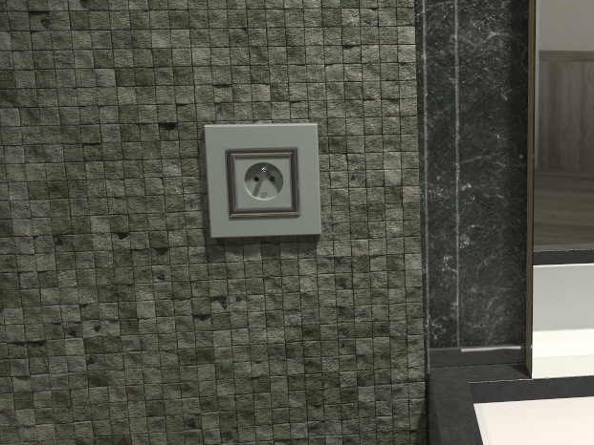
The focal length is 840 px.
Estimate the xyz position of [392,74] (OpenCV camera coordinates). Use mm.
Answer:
(106, -167, 940)

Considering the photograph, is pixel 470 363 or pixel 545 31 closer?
pixel 545 31

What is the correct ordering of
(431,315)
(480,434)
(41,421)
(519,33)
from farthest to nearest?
(41,421)
(431,315)
(519,33)
(480,434)

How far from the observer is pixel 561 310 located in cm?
95

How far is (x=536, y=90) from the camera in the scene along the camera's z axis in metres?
0.89

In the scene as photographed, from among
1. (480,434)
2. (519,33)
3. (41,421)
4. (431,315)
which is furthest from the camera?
(41,421)

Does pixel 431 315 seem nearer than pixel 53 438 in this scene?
Yes

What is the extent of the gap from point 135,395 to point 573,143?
1.93ft

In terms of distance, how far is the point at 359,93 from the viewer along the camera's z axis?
37.3 inches

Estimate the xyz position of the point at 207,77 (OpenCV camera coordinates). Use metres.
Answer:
(-0.10, -0.16, 0.96)

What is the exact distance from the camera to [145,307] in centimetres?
103

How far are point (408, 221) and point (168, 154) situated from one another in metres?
0.28

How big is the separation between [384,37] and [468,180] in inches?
7.5

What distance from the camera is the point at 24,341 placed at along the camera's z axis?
1.05 m

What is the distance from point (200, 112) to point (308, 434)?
0.41 meters

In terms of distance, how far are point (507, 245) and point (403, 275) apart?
13cm

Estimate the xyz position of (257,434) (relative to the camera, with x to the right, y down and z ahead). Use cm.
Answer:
(-4, 25, 106)

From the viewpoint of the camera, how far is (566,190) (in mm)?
910

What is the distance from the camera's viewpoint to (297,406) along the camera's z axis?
1045 mm

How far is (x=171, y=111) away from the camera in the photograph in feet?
3.19

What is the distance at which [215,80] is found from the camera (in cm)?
96

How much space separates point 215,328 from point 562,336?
405mm

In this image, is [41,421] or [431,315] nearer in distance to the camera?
[431,315]
